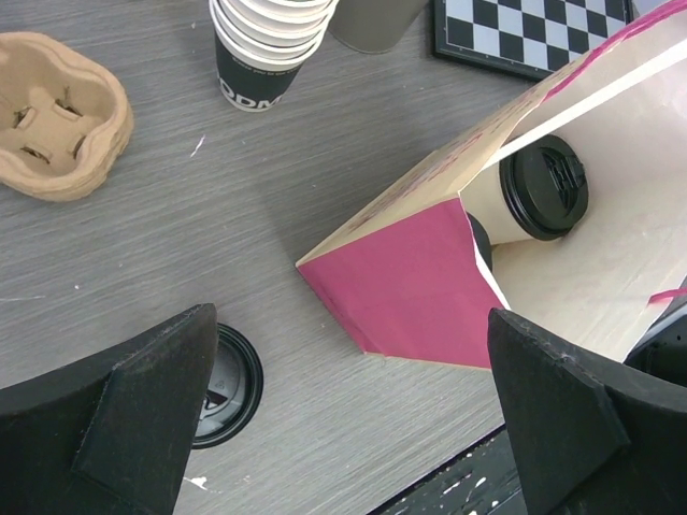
The TCP must translate sideways to align with the black lid located at (541, 173), by 14.6 cm to the right.
The off-center distance of the cardboard cup carrier located at (25, 106) from the gripper centerline is 25.4 cm to the left.
The distance separating the paper bag located at (645, 105) from the fingertips is 28.6 cm.
Depth-wise, along the approach, the black lid located at (541, 173) lies in front of the fingers by 20.3 cm.
